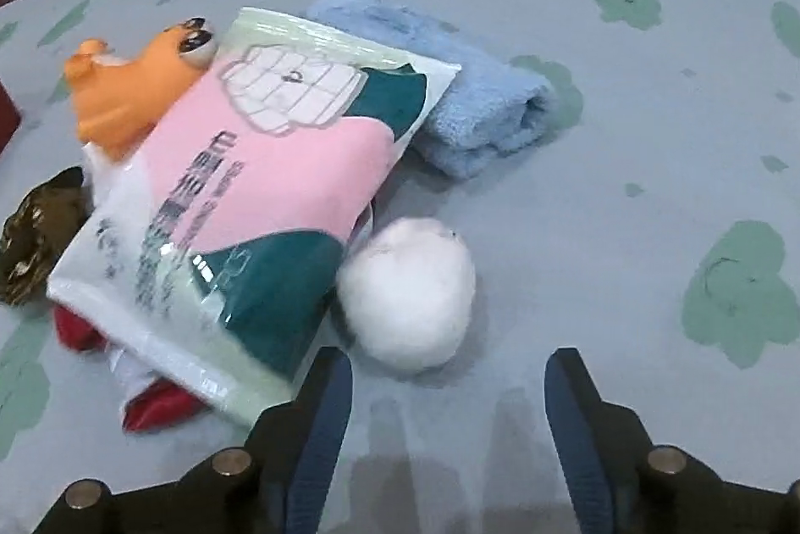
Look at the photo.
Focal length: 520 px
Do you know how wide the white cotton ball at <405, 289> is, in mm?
38 mm

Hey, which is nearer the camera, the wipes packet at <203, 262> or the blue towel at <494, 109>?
The wipes packet is closest.

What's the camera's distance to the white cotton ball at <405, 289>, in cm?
Close to 13.7 cm.

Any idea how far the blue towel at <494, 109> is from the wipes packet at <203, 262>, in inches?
~4.3 in

